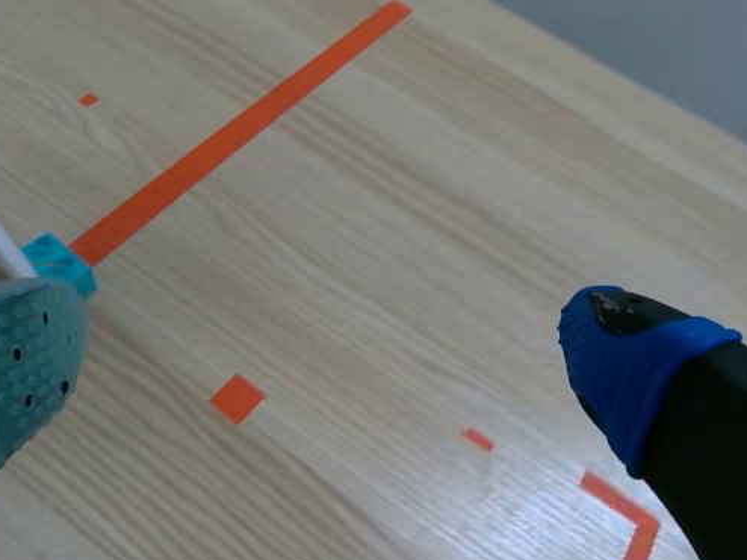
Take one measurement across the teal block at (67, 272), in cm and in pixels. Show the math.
True size: about 3.9 cm
Edges: (31, 241), (91, 294)
Size in the image = sqrt((91 - 31)^2 + (294 - 241)^2) = 80 px
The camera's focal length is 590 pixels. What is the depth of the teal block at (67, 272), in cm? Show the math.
Depth = focal length * true size / size in the image = 590 * 3.9 / 80 = 28.8 cm
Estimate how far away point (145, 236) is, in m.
0.319
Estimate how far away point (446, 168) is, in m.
0.384
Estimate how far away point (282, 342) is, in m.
0.303
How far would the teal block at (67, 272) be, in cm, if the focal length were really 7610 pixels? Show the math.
Depth = focal length * true size / size in the image = 7610 * 3.9 / 80 = 371.0 cm
